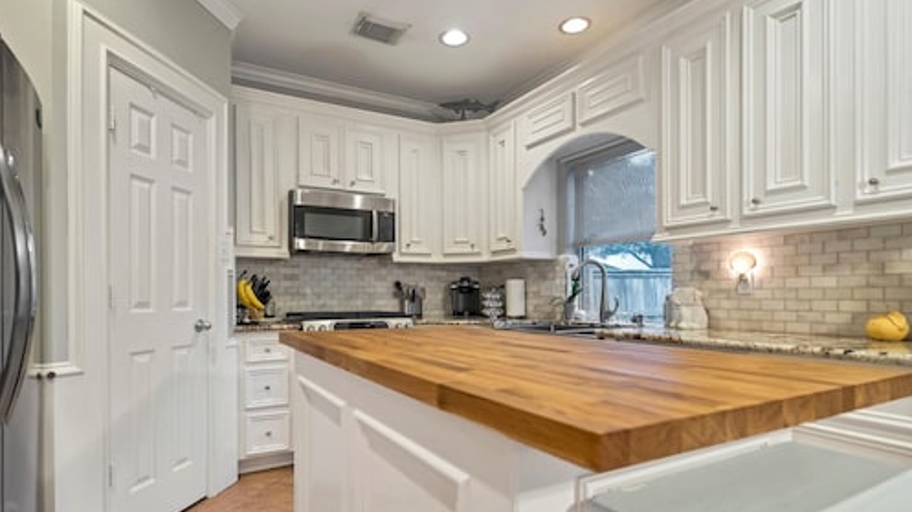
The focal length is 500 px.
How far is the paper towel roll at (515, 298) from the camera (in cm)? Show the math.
Edges: (515, 278), (515, 318)
Physical size ≈ 31.8 cm
Apparent size = 318 − 278 = 40 px
Distance = focal length × physical size ÷ apparent size = 500 × 31.8 ÷ 40 = 397.5 cm
